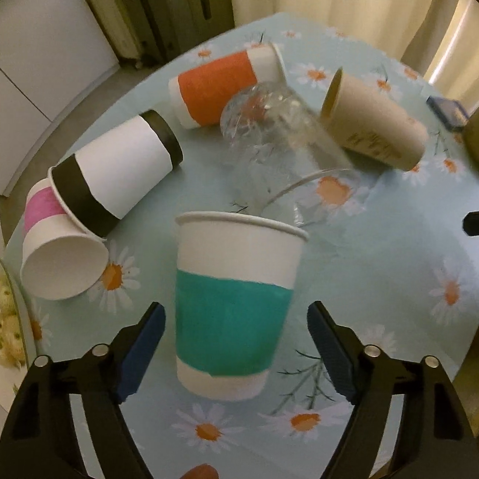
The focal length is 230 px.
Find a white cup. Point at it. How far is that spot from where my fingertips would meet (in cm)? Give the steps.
Where the fingertips would meet: at (237, 306), depth: about 13.1 cm
White cup: at (237, 263), depth: about 9.4 cm
Forward = object depth - fingertip depth = 9.4 - 13.1 = -3.7 cm
Right of the fingertips: about 0.0 cm
Down from the fingertips: about -2.8 cm
Distance = sqrt(forward^2 + right^2 + down^2) = sqrt((-3.7)^2 + 0.0^2 + (-2.8)^2) = 4.6 cm
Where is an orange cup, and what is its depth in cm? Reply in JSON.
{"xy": [200, 92], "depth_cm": 14.3}
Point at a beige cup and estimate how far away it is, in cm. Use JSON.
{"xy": [366, 123], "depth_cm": 12.8}
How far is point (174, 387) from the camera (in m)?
0.146
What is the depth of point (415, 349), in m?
0.135
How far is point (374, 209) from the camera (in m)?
0.164
